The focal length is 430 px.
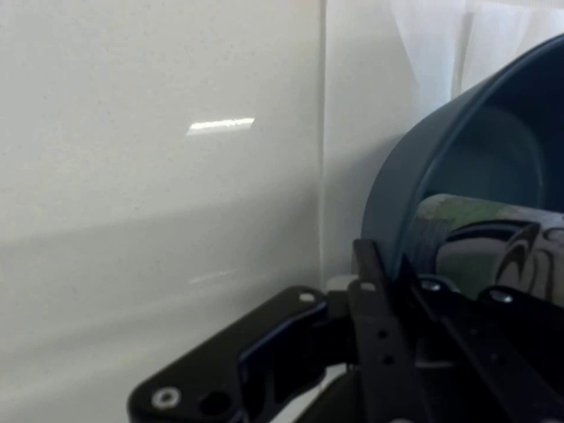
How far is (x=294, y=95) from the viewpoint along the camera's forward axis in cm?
19.6

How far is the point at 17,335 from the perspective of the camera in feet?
0.58

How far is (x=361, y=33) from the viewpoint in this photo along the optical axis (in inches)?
7.93

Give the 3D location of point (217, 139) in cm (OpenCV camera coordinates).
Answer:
(-2.8, -3.1, 18.8)

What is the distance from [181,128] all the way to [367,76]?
0.303 ft

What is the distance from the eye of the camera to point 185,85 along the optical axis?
17.8 centimetres

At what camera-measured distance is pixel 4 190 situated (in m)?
0.16

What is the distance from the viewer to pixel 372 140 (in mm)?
217

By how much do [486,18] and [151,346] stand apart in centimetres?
23.7

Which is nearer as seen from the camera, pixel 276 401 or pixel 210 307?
pixel 276 401

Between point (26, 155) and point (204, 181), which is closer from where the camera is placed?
point (26, 155)

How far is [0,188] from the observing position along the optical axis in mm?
163

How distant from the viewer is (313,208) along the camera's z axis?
0.21 meters

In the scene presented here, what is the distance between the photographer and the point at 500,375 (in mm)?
82

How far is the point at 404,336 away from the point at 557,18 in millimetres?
243

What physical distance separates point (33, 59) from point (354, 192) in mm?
148

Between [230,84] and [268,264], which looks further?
[268,264]

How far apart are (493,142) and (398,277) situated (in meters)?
0.12

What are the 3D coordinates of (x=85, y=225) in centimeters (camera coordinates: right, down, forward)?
(-7.9, 0.6, 17.7)

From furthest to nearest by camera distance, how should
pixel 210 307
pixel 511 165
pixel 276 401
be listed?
pixel 511 165 > pixel 210 307 > pixel 276 401

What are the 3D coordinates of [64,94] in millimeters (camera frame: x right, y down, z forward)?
(-80, -43, 163)

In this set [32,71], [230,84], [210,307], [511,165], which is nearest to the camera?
[32,71]

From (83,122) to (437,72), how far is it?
171 millimetres
